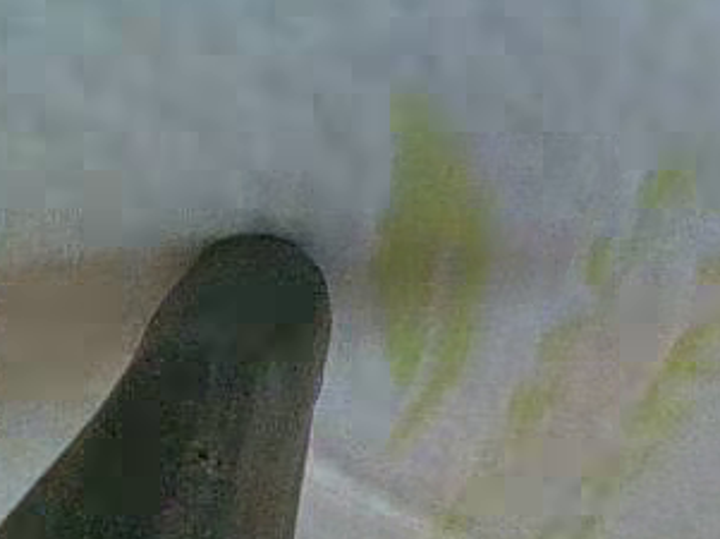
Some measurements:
The surface at (249, 41) lies at roughly 8 cm from the camera.
In camera coordinates, the surface at (290, 70) has a depth of 8 cm.
The estimated depth of the surface at (46, 147) from the camera is 8 cm.
Going straight from the surface at (238, 418) to the surface at (249, 41) covers 3 cm.
Measured from the camera, the surface at (137, 221) is 9 cm away.
The distance of the surface at (46, 147) from the surface at (290, 70) is about 2 cm.
The distance from the camera to the surface at (448, 63) comes out to 8 cm.
